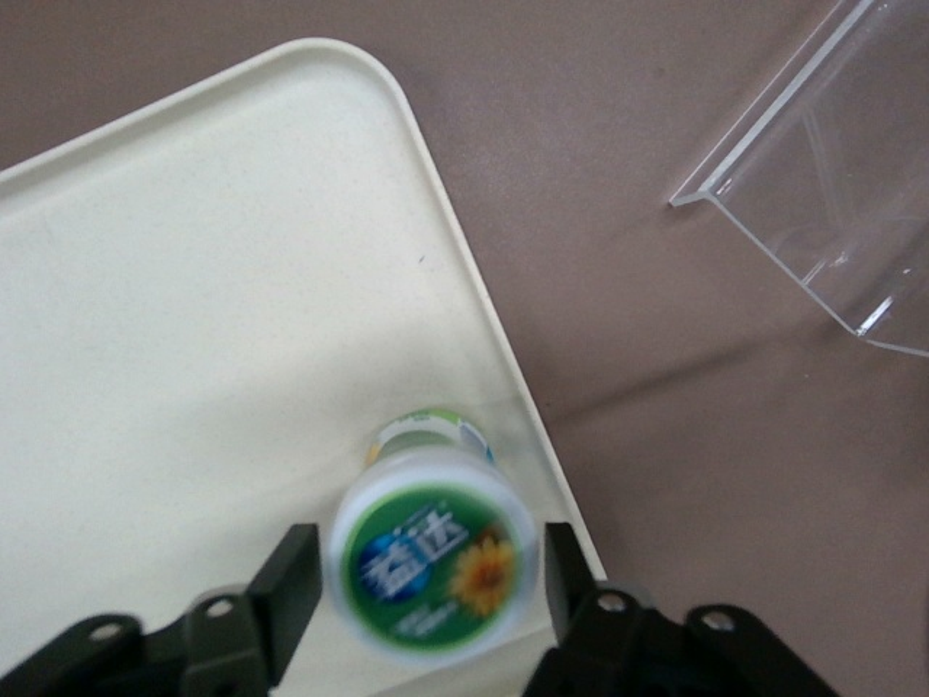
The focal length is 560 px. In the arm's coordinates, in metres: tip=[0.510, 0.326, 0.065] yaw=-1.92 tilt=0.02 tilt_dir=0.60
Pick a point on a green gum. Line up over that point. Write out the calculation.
Green gum: pixel (428, 571)
Going straight down, the gripper lands at: (435, 541)
Error right in the picture ≈ -0.002 m
Error up in the picture ≈ -0.006 m
Picture right, in the arm's axes = (cos(yaw), sin(yaw)) = (cos(-1.92), sin(-1.92)) = (-0.342, -0.940)
Picture up, in the arm's axes = (-sin(yaw), cos(yaw)) = (0.940, -0.342)
Move = error right × picture right + error up × picture up = -0.002 × (-0.342, -0.940) + (-0.006) × (0.940, -0.342) = (-0.005, 0.004) m
New position = tip + move = (0.510, 0.326) + (-0.005, 0.004) = (0.505, 0.330) m
Length of the move = √((-0.005)² + 0.004²) = 0.006 m
Already lined up (within 0.02 m)? 0.006 < 0.02, so yes
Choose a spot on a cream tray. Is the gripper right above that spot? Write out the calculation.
Cream tray: pixel (219, 334)
Going straight down, the gripper lands at: (435, 541)
Error right in the picture ≈ -0.088 m
Error up in the picture ≈ 0.053 m
Picture right, in the arm's axes = (cos(yaw), sin(yaw)) = (cos(-1.92), sin(-1.92)) = (-0.342, -0.940)
Picture up, in the arm's axes = (-sin(yaw), cos(yaw)) = (0.940, -0.342)
Move = error right × picture right + error up × picture up = -0.088 × (-0.342, -0.940) + 0.053 × (0.940, -0.342) = (0.080, 0.065) m
New position = tip + move = (0.510, 0.326) + (0.080, 0.065) = (0.590, 0.391) m
Length of the move = √(0.080² + 0.065²) = 0.103 m
Lined up (within 0.02 m)? 0.103 ≥ 0.02, so no
